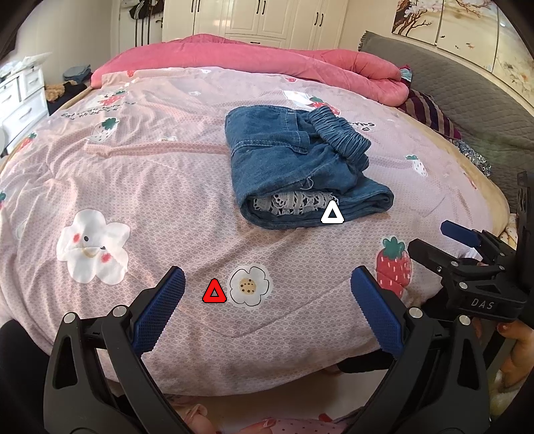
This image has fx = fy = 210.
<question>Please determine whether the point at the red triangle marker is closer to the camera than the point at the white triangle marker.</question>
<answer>Yep.</answer>
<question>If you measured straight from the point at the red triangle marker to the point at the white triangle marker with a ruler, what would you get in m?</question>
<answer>0.138 m.</answer>
